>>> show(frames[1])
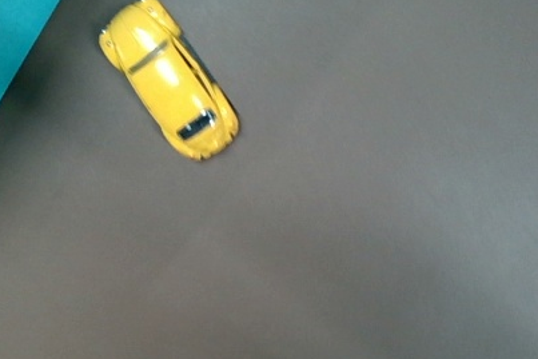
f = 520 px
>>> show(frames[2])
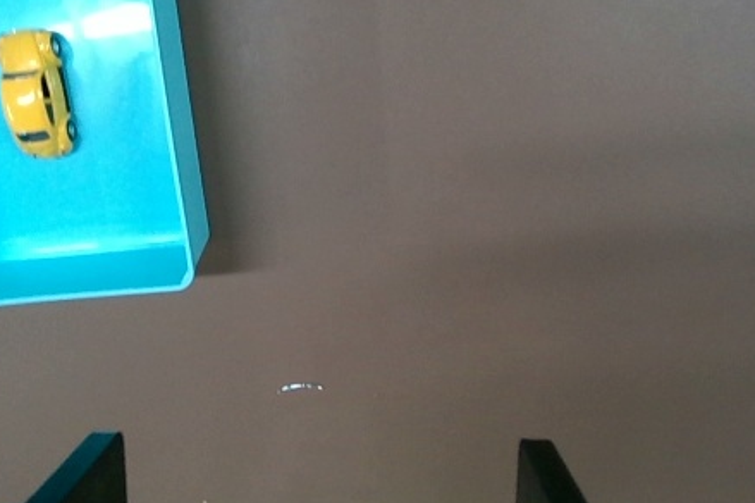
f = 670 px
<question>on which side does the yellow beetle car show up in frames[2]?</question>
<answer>Left</answer>
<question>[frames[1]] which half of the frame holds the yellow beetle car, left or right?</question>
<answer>Left</answer>
